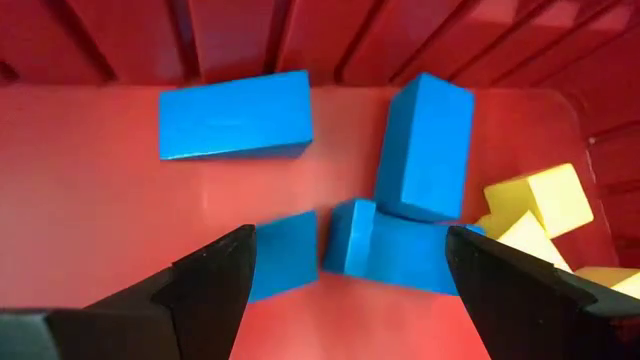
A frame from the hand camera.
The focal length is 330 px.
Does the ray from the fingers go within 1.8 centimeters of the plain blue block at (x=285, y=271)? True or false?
false
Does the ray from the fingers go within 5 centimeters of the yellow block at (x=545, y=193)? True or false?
false
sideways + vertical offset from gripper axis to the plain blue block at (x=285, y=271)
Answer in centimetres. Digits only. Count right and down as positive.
-2.6, 2.6
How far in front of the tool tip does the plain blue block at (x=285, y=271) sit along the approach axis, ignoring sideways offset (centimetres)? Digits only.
1.9
